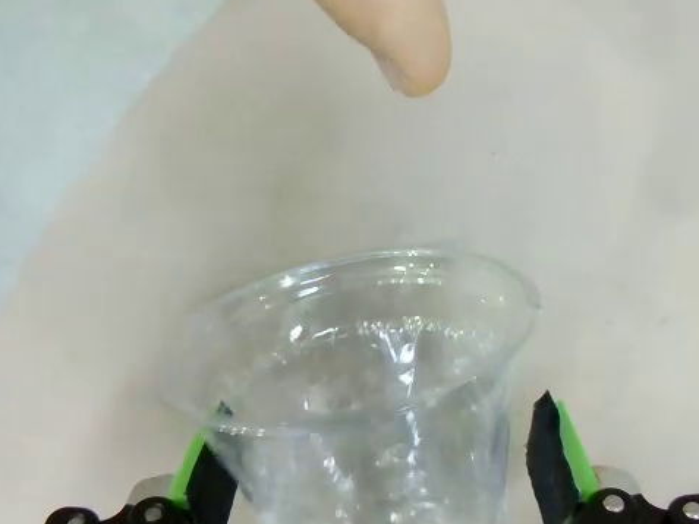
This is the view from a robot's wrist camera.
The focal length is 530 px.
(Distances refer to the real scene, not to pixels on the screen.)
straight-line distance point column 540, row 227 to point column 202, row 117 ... 0.115 m.
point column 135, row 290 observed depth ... 0.169 m.
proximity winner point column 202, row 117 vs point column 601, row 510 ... Point column 601, row 510.
